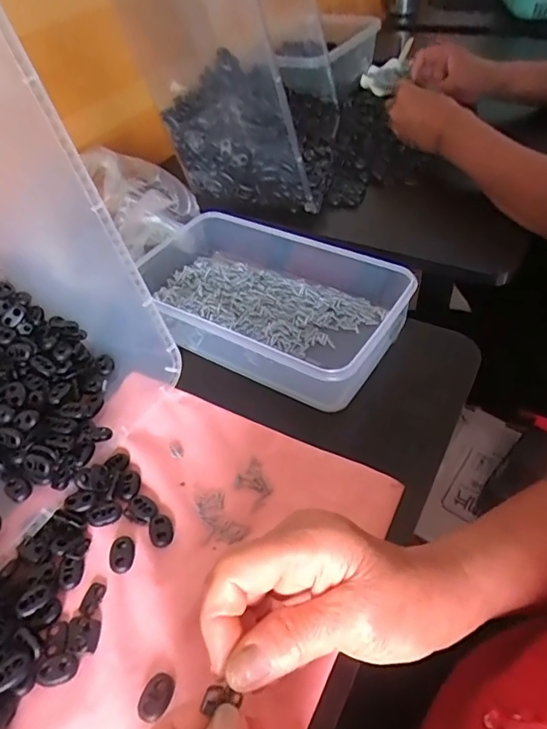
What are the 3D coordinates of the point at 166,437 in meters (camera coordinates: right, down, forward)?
(-0.080, 0.054, 0.377)

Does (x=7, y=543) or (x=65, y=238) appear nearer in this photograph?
(x=7, y=543)

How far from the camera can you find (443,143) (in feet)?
1.95

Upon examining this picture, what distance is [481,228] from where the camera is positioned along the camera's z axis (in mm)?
566

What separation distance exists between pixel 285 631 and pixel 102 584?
0.14 m

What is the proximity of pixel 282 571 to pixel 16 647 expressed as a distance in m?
0.17

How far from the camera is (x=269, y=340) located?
0.43 m

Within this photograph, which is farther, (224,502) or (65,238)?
(65,238)

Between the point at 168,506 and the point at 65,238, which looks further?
the point at 65,238

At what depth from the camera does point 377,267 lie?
1.412ft

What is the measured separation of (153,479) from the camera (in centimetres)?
35.3

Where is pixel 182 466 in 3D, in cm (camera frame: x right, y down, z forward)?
(-6.5, 7.3, 36.0)

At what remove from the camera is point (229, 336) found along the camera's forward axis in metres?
0.38

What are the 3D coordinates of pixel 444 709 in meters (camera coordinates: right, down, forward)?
(0.106, 0.214, 0.312)

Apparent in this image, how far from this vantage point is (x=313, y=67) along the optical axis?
0.67 metres

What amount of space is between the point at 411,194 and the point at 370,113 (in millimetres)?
159

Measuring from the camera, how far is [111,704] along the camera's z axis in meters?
0.26

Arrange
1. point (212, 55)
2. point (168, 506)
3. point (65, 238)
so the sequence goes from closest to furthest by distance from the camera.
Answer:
point (168, 506) → point (65, 238) → point (212, 55)

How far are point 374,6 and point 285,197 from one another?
835mm

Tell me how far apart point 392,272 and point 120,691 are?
1.140ft

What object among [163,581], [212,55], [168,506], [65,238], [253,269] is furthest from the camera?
[212,55]

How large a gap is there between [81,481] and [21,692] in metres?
0.12

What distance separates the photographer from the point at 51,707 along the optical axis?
264 mm
